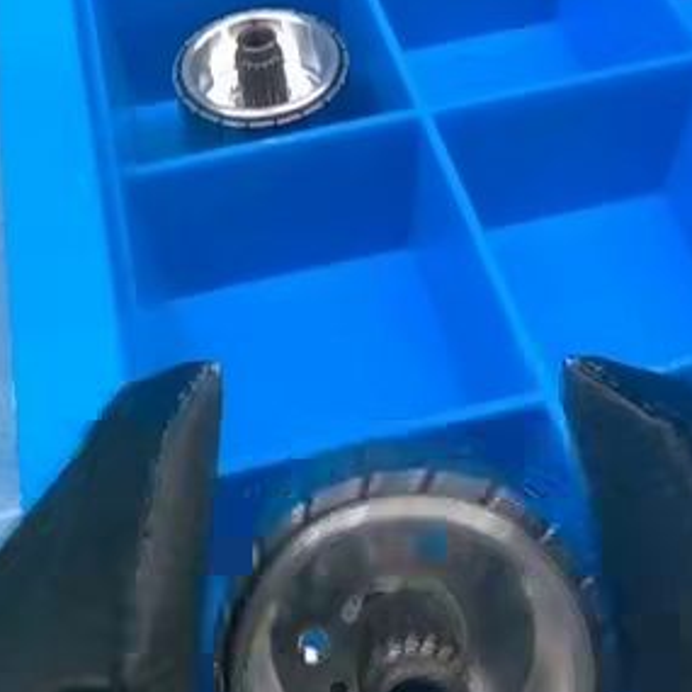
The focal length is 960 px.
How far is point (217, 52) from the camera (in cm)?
19.4
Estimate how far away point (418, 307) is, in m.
0.175
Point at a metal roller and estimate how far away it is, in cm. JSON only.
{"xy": [409, 668], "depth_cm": 8.7}
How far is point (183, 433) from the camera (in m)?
0.091
